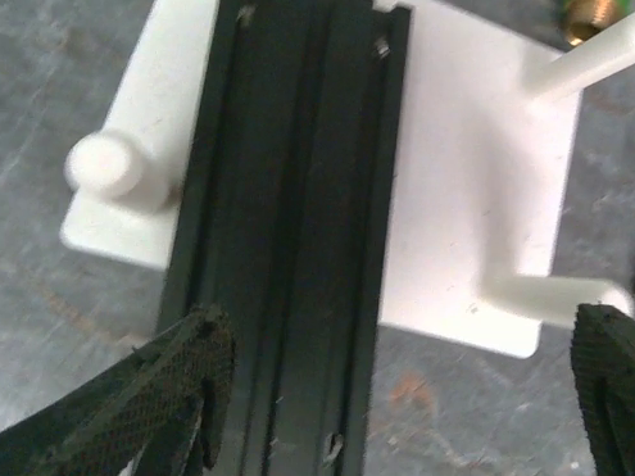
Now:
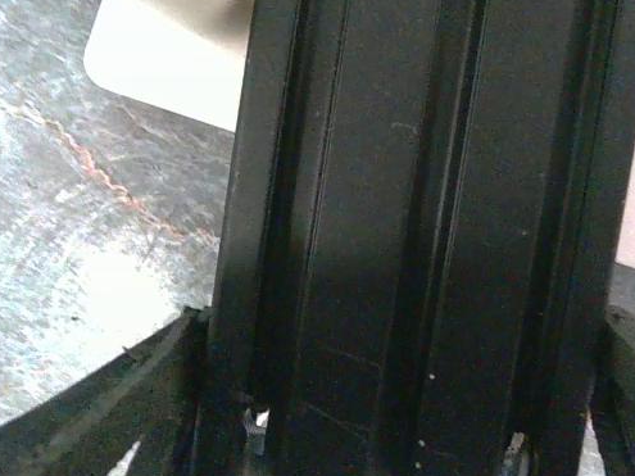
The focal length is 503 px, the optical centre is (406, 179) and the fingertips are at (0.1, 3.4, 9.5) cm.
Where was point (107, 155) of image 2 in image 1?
[61, 289]
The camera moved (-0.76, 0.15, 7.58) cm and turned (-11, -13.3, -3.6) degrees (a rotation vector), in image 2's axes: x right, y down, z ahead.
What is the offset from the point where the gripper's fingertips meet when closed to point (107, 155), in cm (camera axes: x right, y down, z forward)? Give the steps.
Match in image 1: (61, 289)
Lens distortion: small
Without the rotation = (61, 289) rotated by (11, 13.3, 3.6) degrees = (213, 168)
Parallax in x = 213 - 107 = 106 px
Pixels from centre = 213 - 406 = -193 px
Depth = (focal length * move right - pixels from centre * move ahead) / parallax = (503 * (-0.76) - (-193) * 7.58) / 106 = (-382.28 - (-1462.94)) / 106 = 1080.66 / 106 = 10.2 cm
Right of the camera = (x - centre x) * depth / focal length = (107 - 406) * 10.2 / 503 = -6.1 cm
Down from the camera = (y - centre y) * depth / focal length = (155 - 179) * 10.2 / 503 = -0.5 cm
From the fingertips = (right, down, depth) - fingertips = (-6.1, -0.5, 10.2) - (0.1, 3.4, 9.5) = (-6.2, -3.9, 0.7) cm
Between the fingers? no
